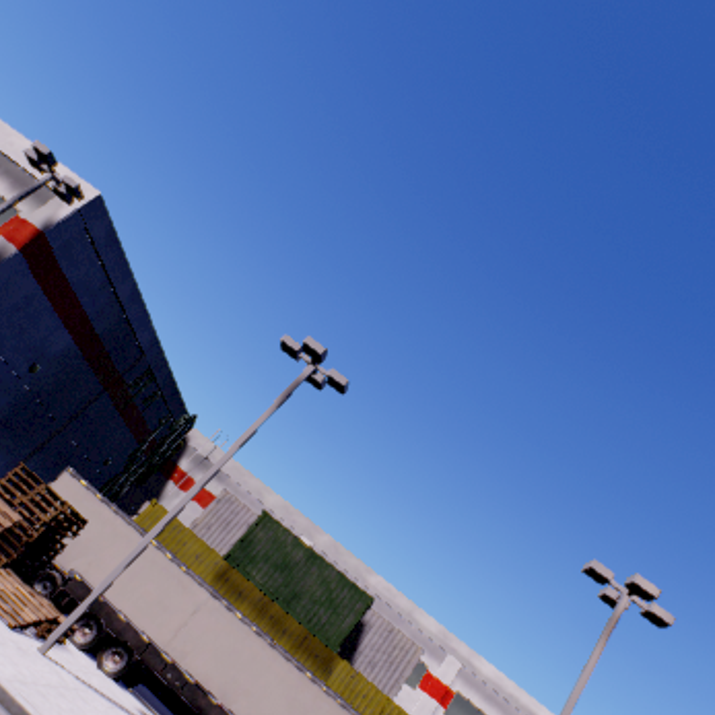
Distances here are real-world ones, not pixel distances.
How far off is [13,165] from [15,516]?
44.7 ft

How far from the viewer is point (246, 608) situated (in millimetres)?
28722

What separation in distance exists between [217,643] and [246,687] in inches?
70.2

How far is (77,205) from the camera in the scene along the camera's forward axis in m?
24.1

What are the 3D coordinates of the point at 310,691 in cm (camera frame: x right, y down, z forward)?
(-156, 1162, 2319)

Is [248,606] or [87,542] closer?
[87,542]

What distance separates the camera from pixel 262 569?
2931cm

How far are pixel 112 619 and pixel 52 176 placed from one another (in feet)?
47.5

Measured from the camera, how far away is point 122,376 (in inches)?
1304

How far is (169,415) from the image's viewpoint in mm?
40303

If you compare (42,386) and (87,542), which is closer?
(87,542)

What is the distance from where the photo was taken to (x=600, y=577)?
17193 millimetres

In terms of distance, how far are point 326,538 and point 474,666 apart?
11296 mm

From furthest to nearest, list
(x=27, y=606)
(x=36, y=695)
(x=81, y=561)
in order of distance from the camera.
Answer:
(x=81, y=561) → (x=27, y=606) → (x=36, y=695)

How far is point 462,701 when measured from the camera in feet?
122

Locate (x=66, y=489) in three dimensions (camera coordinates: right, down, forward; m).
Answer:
(-11.03, 5.07, 26.12)

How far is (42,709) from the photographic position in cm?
1192

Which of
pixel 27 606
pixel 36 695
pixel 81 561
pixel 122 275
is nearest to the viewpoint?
pixel 36 695

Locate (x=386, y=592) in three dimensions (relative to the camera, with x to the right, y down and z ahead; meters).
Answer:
(1.86, 14.03, 39.42)

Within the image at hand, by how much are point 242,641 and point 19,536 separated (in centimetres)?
865

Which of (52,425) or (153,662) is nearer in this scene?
(153,662)

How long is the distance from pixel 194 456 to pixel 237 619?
65.7 feet

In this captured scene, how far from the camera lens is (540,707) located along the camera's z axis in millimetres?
36825
